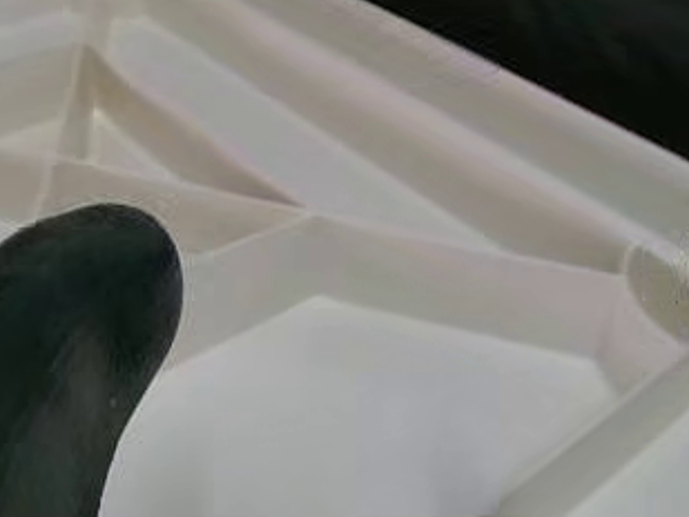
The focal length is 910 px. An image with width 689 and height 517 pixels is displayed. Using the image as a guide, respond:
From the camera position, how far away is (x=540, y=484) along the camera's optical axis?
21.2 centimetres

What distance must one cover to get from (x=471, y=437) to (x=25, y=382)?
0.174 m

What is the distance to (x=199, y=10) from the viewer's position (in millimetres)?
417

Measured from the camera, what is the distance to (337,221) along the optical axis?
0.890 feet

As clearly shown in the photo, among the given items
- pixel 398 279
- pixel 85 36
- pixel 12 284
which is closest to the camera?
pixel 12 284

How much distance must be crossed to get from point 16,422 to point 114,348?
0.063 feet

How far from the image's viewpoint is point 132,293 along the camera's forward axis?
89mm

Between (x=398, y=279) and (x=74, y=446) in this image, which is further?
(x=398, y=279)

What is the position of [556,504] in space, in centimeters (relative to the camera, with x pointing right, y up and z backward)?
(4.9, -5.6, -21.3)

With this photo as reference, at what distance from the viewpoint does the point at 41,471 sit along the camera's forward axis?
0.229 ft

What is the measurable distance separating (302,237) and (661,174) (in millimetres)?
109

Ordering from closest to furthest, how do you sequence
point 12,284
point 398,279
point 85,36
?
point 12,284
point 398,279
point 85,36

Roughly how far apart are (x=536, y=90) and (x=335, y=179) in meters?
0.074

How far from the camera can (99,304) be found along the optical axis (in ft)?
0.268

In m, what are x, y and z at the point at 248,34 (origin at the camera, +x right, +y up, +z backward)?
(-0.041, 0.096, -0.392)

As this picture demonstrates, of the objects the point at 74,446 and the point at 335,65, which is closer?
the point at 74,446

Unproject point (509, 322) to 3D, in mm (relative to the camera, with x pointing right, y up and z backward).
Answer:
(46, -18, -255)

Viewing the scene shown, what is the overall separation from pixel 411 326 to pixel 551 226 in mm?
62

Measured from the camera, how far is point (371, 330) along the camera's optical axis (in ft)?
0.840

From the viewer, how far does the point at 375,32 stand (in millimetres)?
337

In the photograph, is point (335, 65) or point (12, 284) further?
point (335, 65)

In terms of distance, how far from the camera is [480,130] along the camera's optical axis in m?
0.311

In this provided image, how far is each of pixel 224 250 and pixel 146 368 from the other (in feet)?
0.533
